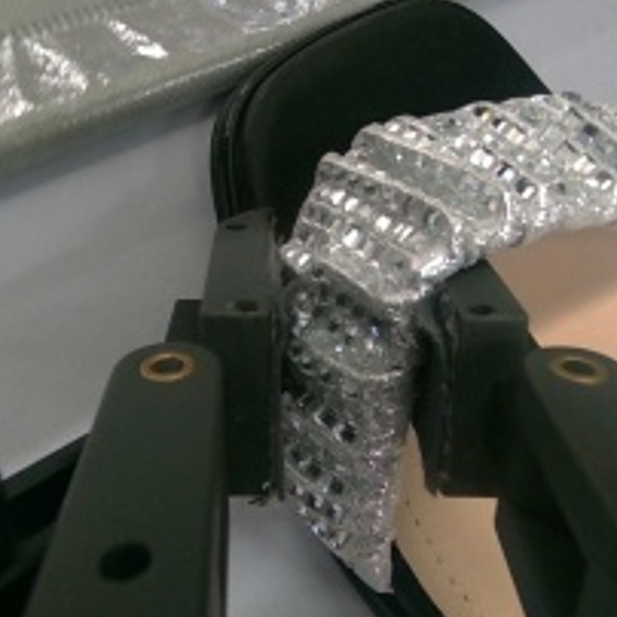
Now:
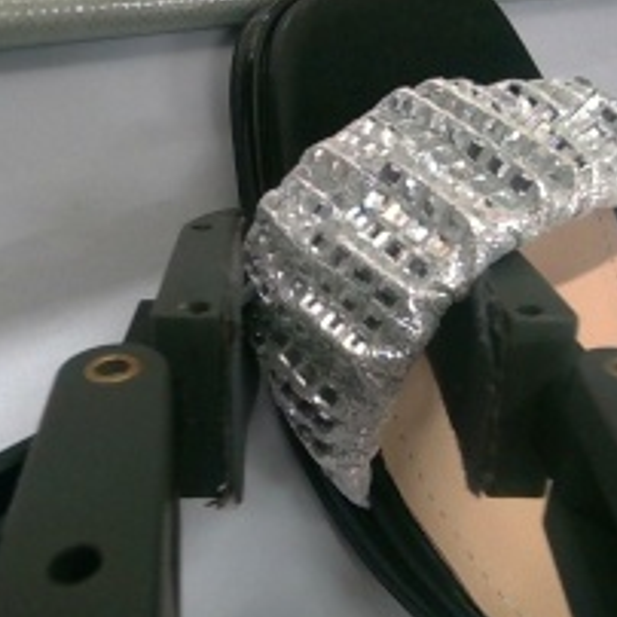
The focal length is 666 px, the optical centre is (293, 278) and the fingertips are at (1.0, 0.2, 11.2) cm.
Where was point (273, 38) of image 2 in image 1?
[247, 112]
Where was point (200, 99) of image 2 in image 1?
[189, 180]
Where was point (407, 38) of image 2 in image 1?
[382, 83]
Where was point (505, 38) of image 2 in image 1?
[500, 55]
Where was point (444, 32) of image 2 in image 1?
[427, 66]
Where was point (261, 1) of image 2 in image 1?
[251, 66]
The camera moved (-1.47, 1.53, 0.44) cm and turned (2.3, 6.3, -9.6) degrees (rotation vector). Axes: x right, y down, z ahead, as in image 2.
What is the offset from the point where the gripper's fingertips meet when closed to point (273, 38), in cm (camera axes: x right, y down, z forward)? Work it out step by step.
In image 1: (247, 112)
Lens distortion: small
With the camera's turn undone = (247, 112) rotated by (-2.3, -6.3, 9.6) degrees = (200, 127)
Disparity in y = 127 − 38 = 89 px
Pixels from centre = 127 − 278 = -151 px
Depth = (focal length × move down − pixels from centre × move ahead) / disparity = (666 × 1.53 − (-151) × 0.44) / 89 = (1018.98 − (-66.44)) / 89 = 1085.42 / 89 = 12.2 cm
Right of the camera = (x − centre x) × depth / focal length = (273 − 293) × 12.2 / 666 = -0.4 cm
Down from the camera = (y − centre y) × depth / focal length = (38 − 278) × 12.2 / 666 = -4.4 cm
From the fingertips = (right, down, depth) − fingertips = (-0.4, -4.4, 12.2) − (1.0, 0.2, 11.2) = (-1.4, -4.6, 1.0) cm
Between the fingers? no
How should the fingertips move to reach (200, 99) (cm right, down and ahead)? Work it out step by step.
In image 1: (189, 180)
Lens distortion: small
With the camera's turn undone = (189, 180) rotated by (-2.3, -6.3, 9.6) degrees = (130, 183)
Disparity in y = 183 − 99 = 84 px
Pixels from centre = 183 − 278 = -95 px
Depth = (focal length × move down − pixels from centre × move ahead) / disparity = (666 × 1.53 − (-95) × 0.44) / 84 = (1018.98 − (-41.8)) / 84 = 1060.78 / 84 = 12.6 cm
Right of the camera = (x − centre x) × depth / focal length = (200 − 293) × 12.6 / 666 = -1.8 cm
Down from the camera = (y − centre y) × depth / focal length = (99 − 278) × 12.6 / 666 = -3.4 cm
From the fingertips = (right, down, depth) − fingertips = (-1.8, -3.4, 12.6) − (1.0, 0.2, 11.2) = (-2.8, -3.6, 1.4) cm
Between the fingers? no
